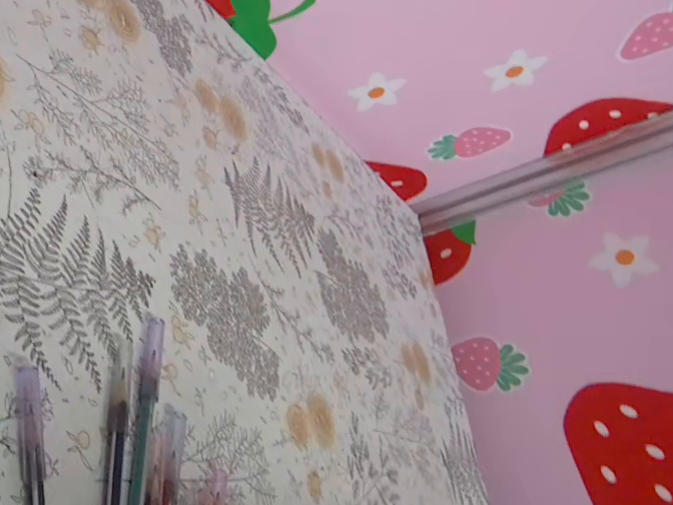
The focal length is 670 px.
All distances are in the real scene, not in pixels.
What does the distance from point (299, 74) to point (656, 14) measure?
0.34 meters

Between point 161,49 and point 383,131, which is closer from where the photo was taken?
point 161,49

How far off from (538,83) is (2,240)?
674 mm

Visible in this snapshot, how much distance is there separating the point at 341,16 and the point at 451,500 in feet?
1.43

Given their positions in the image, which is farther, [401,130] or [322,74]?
[401,130]

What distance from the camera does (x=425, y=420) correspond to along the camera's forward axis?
72.8 cm

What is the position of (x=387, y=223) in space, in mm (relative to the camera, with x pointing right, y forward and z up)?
(47, 827, 33)

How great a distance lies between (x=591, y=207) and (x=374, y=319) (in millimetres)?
379

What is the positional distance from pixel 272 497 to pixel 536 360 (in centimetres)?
53.7

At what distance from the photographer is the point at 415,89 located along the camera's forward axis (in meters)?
0.80

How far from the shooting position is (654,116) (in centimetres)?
92.5

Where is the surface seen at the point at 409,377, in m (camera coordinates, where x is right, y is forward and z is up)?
(0.058, 0.725, -0.109)

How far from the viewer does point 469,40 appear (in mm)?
753

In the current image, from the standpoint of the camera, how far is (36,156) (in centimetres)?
32.8

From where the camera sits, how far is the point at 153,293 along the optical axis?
15.34 inches

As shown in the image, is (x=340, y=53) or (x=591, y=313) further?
(x=591, y=313)

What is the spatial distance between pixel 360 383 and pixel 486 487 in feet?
1.10

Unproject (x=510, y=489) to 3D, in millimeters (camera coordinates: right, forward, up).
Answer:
(170, 882, -237)

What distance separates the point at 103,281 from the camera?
35.2 centimetres

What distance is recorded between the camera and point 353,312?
651mm

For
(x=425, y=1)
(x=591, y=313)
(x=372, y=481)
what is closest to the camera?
(x=372, y=481)

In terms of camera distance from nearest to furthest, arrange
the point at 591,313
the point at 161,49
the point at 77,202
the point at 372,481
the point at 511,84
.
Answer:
1. the point at 77,202
2. the point at 161,49
3. the point at 372,481
4. the point at 511,84
5. the point at 591,313

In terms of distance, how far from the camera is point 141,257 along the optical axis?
1.277 feet
